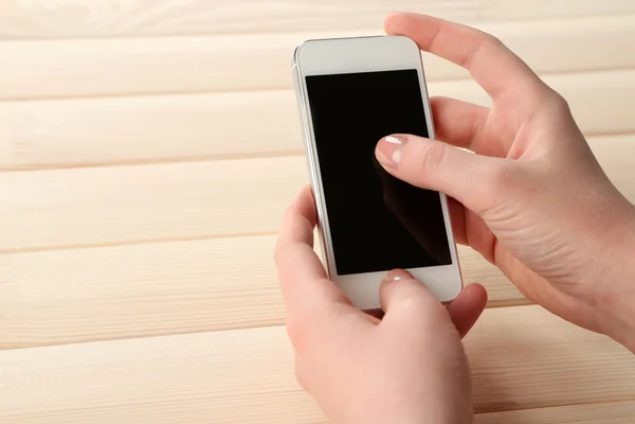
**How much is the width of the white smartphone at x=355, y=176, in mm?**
58 mm.

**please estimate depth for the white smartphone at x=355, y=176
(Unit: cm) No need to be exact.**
47 cm.

